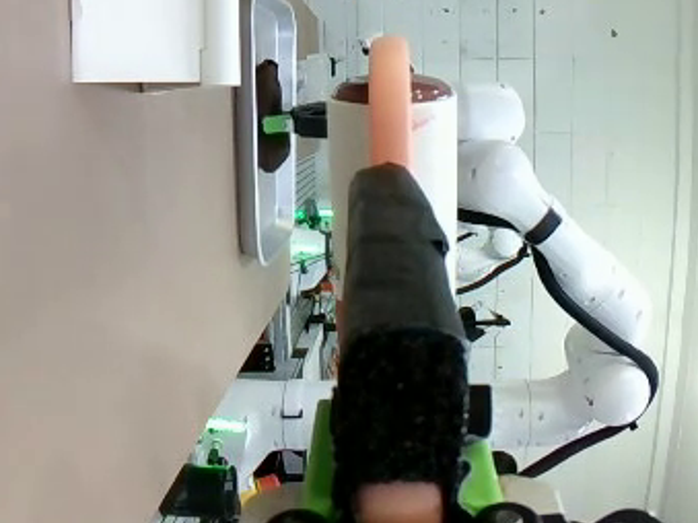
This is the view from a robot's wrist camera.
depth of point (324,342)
About 278 centimeters
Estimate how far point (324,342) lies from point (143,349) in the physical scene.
About 225 centimeters
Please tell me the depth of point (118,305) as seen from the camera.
About 50 centimeters
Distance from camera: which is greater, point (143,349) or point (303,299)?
Point (303,299)
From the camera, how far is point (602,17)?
About 367 centimeters
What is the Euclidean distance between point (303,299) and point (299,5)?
About 110 centimeters
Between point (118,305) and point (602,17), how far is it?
About 376 centimeters
